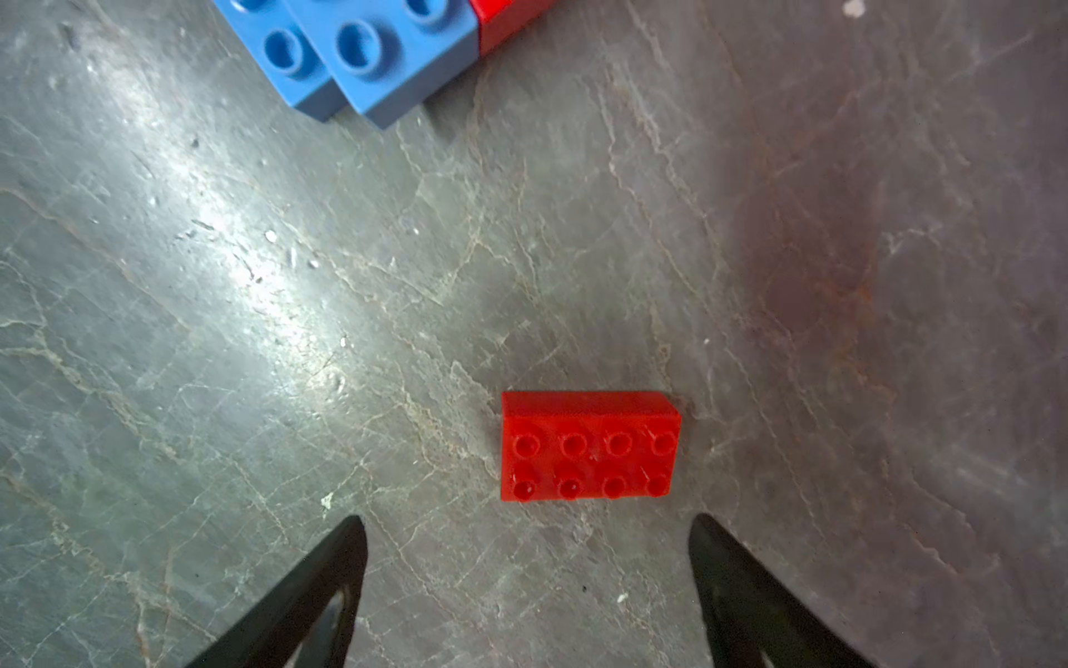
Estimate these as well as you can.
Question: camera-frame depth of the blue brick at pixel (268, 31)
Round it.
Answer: It's roughly 9 cm from the lens.

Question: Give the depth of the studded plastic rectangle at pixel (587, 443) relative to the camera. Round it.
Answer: It's roughly 13 cm from the lens.

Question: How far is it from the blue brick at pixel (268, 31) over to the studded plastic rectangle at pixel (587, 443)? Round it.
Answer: roughly 14 cm

